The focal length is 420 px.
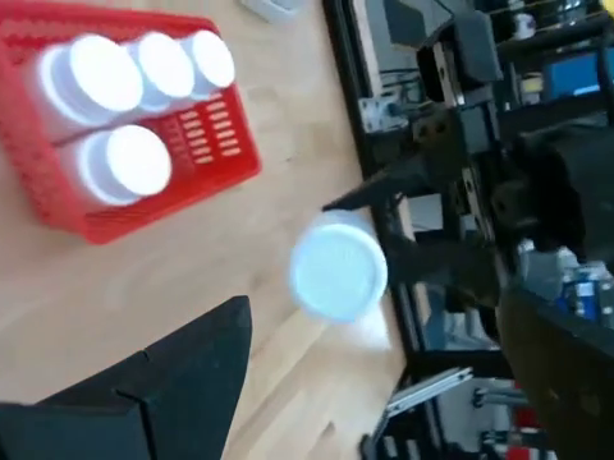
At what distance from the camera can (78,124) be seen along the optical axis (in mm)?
208

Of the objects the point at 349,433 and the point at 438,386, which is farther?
the point at 438,386

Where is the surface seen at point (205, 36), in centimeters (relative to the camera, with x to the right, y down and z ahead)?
(-6.4, -12.2, 26.6)

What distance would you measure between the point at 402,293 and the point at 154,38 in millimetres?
549

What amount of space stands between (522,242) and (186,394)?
19.2 centimetres

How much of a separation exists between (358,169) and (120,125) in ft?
1.439

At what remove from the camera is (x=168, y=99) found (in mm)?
240

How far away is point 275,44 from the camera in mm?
472

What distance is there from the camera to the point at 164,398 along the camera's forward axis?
6.4cm

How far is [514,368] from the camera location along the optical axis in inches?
3.76

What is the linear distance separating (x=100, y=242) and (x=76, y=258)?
60 millimetres

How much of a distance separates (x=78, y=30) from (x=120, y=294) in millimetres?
156

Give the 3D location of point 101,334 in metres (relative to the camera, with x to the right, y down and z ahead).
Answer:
(-0.127, 0.065, 0.264)

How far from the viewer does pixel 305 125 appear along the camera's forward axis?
0.507m

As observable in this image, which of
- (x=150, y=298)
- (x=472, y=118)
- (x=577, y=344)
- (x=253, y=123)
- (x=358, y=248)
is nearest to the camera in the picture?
(x=577, y=344)

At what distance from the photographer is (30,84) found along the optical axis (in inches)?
7.89

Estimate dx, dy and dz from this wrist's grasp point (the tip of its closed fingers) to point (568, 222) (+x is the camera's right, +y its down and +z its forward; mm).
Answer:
(98, -23, 66)

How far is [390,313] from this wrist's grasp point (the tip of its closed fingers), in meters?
0.587

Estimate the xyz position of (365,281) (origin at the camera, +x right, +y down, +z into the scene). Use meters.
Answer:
(0.023, 0.020, 0.159)

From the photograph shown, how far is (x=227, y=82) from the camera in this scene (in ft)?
0.913

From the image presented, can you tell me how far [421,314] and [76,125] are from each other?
0.662 meters

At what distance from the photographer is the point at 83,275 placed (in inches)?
10.17

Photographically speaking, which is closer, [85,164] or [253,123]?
[85,164]

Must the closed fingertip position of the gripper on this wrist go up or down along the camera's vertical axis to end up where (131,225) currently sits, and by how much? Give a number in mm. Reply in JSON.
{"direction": "up", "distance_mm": 22}

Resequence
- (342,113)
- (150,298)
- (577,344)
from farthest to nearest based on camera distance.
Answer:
(342,113), (150,298), (577,344)

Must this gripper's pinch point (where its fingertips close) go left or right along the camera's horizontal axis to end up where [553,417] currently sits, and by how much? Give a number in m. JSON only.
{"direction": "right", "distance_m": 0.033}
